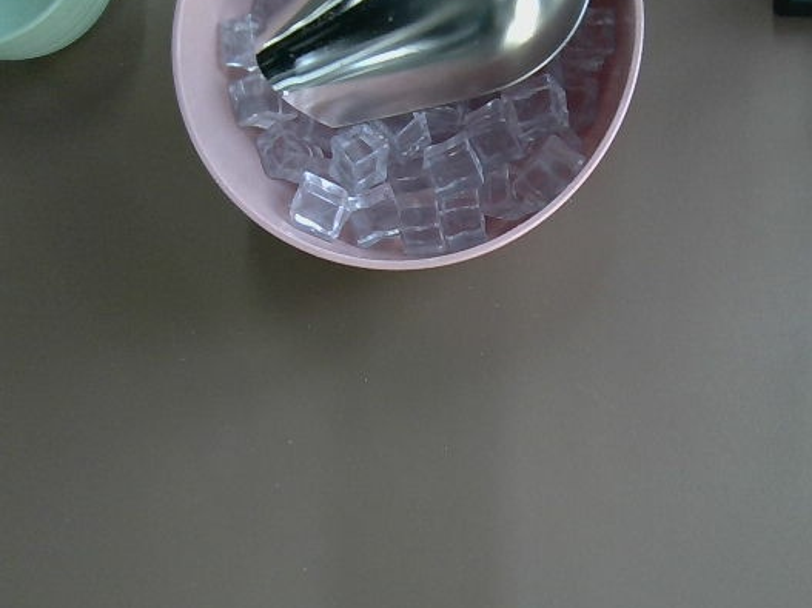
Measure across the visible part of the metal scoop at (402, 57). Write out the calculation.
Physical size ~ 13.8 cm
Edge pixels: (258, 57), (550, 57)
Size in pixels = 550 - 258 = 292 px
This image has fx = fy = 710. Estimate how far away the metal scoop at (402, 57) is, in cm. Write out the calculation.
Depth = focal length * physical size / size in pixels = 710 * 13.8 / 292 = 33.6 cm
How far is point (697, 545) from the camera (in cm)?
38.0
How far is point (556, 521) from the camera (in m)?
0.39
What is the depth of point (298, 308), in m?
0.40
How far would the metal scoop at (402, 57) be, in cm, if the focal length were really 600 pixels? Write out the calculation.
Depth = focal length * physical size / size in pixels = 600 * 13.8 / 292 = 28.4 cm
